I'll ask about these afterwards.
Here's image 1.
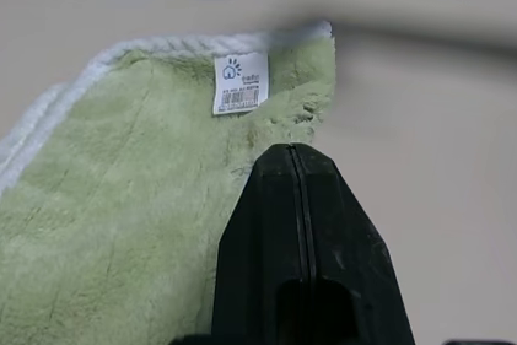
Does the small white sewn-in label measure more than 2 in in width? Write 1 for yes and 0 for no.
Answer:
0
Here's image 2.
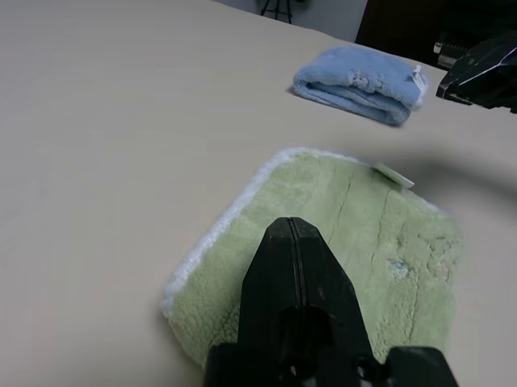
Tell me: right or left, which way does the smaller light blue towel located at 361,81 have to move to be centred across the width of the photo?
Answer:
left
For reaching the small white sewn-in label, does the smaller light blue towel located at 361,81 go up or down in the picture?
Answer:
down
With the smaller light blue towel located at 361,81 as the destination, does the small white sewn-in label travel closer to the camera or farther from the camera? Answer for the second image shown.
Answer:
farther
